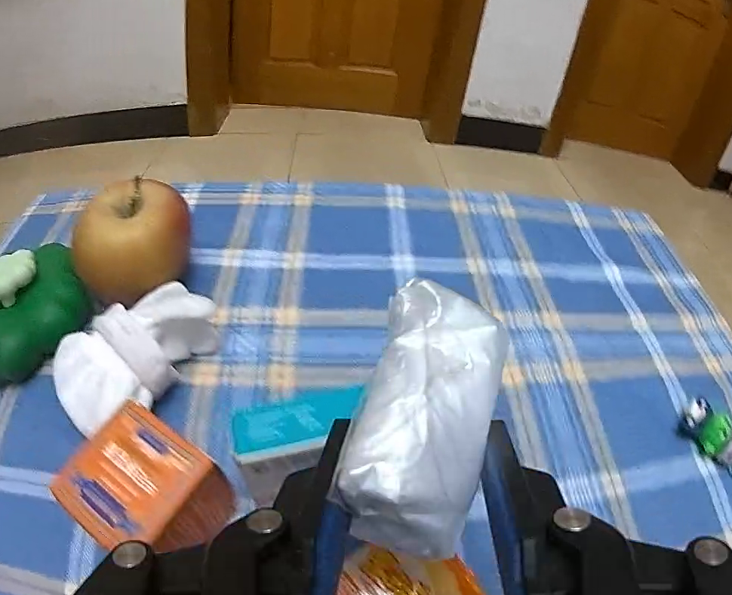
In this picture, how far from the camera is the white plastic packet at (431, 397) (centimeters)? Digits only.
10.5
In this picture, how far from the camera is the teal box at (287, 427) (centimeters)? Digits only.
14.4
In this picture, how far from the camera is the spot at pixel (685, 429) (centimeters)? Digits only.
19.9
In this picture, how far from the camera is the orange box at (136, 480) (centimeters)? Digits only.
12.8
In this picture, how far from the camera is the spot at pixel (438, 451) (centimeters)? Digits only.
9.8
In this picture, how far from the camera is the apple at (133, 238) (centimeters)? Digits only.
20.6
